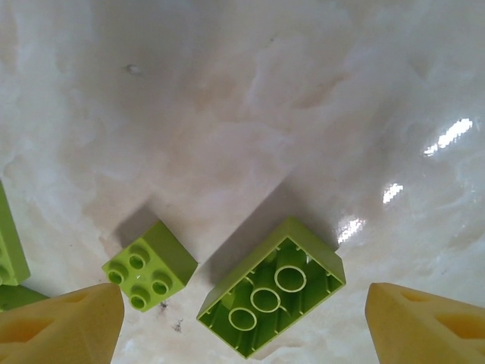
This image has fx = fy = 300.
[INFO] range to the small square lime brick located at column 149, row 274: 5 in
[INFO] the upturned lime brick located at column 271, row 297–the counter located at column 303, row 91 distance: 4 in
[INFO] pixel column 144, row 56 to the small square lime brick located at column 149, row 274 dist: 4 in
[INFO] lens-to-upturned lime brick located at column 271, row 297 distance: 5 in
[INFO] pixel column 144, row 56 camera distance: 5 in
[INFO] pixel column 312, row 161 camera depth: 5 in
